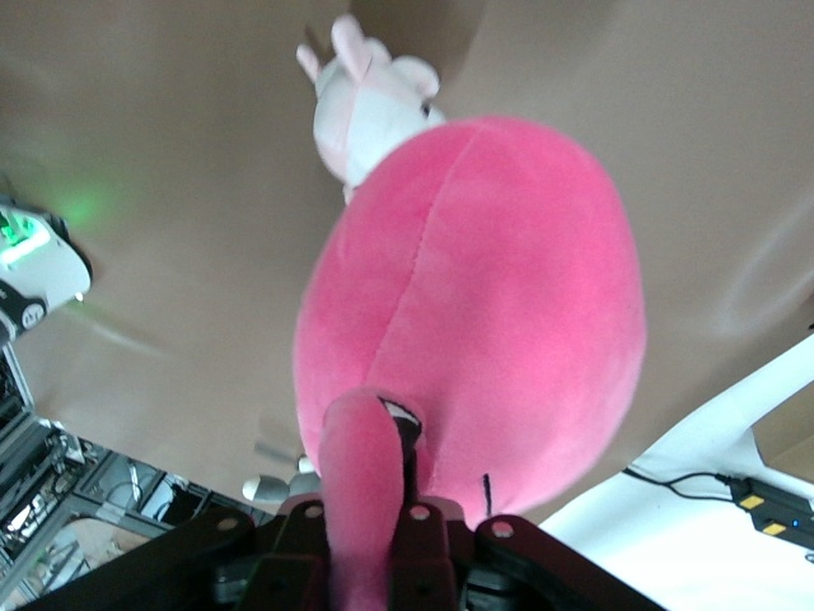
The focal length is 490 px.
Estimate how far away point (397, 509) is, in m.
0.12
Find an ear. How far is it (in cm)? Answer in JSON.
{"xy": [354, 56], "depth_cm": 39.1}
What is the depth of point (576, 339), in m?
0.23
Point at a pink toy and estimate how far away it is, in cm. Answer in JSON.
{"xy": [473, 295], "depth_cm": 22.3}
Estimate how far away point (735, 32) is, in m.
0.41
